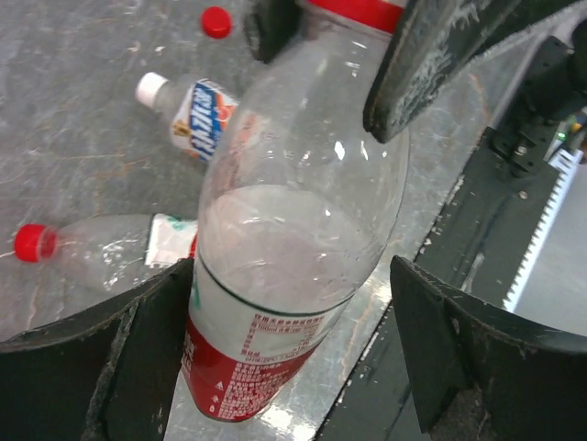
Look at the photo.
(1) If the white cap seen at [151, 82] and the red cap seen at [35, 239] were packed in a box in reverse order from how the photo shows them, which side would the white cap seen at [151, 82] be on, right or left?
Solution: left
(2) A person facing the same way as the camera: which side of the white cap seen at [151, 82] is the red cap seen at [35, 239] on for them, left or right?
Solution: left
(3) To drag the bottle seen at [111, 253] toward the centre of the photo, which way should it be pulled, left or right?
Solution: right
